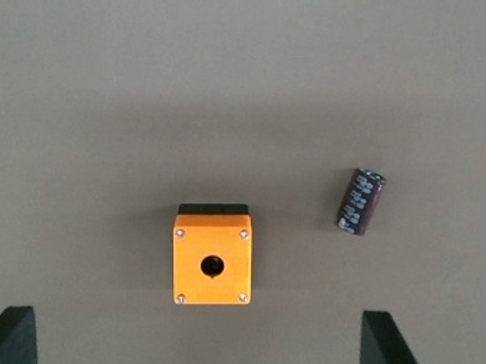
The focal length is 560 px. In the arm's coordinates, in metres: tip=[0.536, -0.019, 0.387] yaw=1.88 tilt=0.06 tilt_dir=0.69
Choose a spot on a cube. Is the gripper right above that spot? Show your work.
Cube: pixel (210, 261)
Going straight down, the gripper lands at: (216, 116)
Gap right in the picture ≈ -0.009 m
Gap up in the picture ≈ -0.133 m
Picture right, in the arm's axes = (cos(yaw), sin(yaw)) = (cos(1.88), sin(1.88)) = (-0.304, 0.953)
Picture up, in the arm's axes = (-sin(yaw), cos(yaw)) = (-0.953, -0.304)
Move = gap right · picture right + gap up · picture up = -0.009 · (-0.304, 0.953) + (-0.133) · (-0.953, -0.304) = (0.129, 0.032) m
New position = tip + move = (0.536, -0.019) + (0.129, 0.032) = (0.665, 0.013) m
Distance to move = √(0.129² + 0.032²) = 0.133 m
Lined up (within 0.02 m)? 0.133 ≥ 0.02, so no
